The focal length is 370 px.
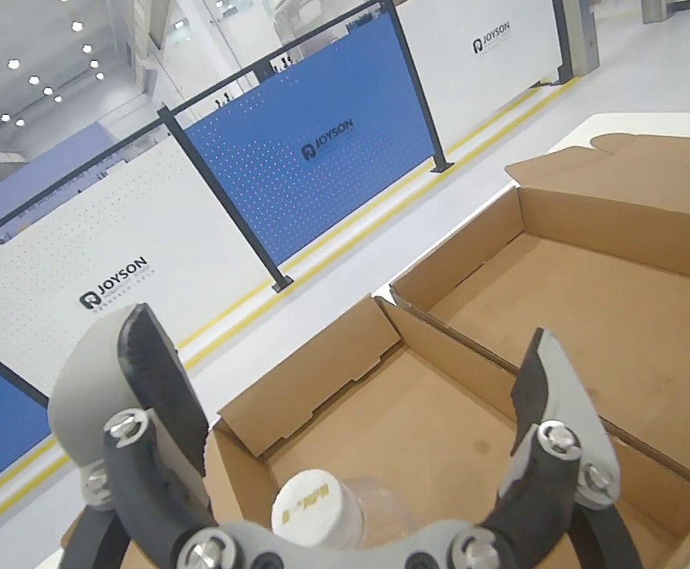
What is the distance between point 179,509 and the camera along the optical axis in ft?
0.226

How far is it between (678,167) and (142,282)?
88.66 inches

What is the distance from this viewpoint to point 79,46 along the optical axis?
427.7 cm

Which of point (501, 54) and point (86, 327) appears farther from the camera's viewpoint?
point (501, 54)

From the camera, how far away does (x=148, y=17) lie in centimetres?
414.0

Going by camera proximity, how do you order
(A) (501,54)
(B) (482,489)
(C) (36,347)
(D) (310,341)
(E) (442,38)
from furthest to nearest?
(A) (501,54) → (E) (442,38) → (C) (36,347) → (D) (310,341) → (B) (482,489)

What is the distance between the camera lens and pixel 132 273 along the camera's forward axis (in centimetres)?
202.7

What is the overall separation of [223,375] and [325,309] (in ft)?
2.142

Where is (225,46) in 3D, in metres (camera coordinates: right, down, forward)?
(-1.216, -2.416, 3.807)

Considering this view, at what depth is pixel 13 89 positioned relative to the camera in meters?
4.102

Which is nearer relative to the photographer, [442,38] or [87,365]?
[87,365]

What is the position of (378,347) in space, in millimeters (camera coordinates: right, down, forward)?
(37, 70, 409)

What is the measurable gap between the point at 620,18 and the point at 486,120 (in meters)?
2.161

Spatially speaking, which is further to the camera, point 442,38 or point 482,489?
point 442,38

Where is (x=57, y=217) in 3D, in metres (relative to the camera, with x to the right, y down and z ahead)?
(-1.426, -0.337, 1.795)

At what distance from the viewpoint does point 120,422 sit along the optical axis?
0.270 ft

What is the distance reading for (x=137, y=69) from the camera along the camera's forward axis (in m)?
4.572

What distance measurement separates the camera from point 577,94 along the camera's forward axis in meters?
2.632

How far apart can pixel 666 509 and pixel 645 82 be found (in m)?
3.102

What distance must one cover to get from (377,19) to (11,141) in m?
4.605

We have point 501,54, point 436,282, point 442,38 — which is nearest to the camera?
point 436,282

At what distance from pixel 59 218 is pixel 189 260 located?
653 millimetres

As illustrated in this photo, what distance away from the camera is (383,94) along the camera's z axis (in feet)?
7.831
